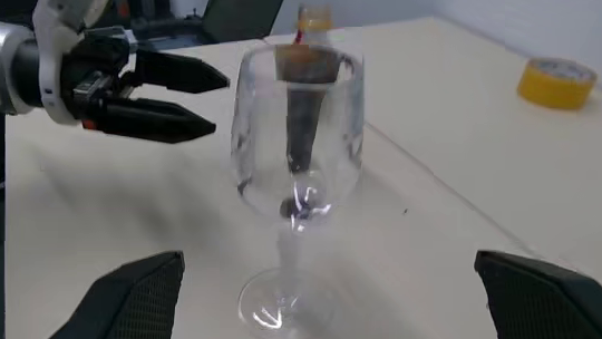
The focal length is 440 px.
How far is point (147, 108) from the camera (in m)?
0.30
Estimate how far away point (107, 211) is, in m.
0.41
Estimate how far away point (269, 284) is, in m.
0.35
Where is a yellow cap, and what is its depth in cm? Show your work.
Location: (560, 84)
Edges: (525, 71), (587, 96)
Size in the image = √((587 − 525)² + (96 − 71)²) = 67 px
Real size ≈ 8.9 cm
Depth = focal length × real size ÷ size in the image = 440 × 8.9 ÷ 67 = 58.4 cm
